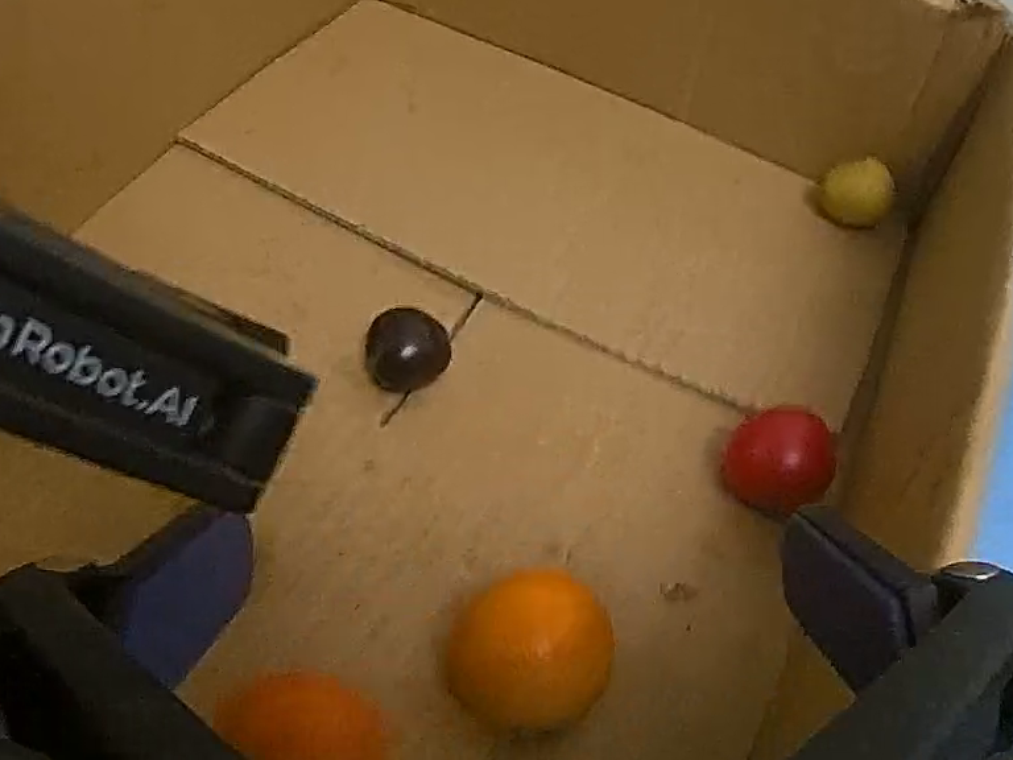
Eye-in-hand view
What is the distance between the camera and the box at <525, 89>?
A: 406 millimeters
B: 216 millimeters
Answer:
A
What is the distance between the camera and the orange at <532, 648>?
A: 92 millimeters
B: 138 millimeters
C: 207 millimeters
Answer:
C
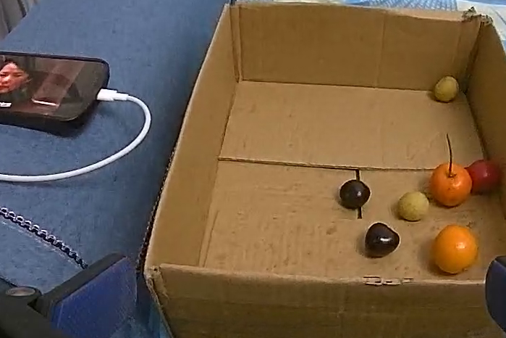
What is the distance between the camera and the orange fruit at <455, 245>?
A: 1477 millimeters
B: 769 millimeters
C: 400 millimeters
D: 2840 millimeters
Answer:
C
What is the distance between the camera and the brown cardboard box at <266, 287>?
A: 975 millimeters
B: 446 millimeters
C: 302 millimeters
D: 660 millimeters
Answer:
C
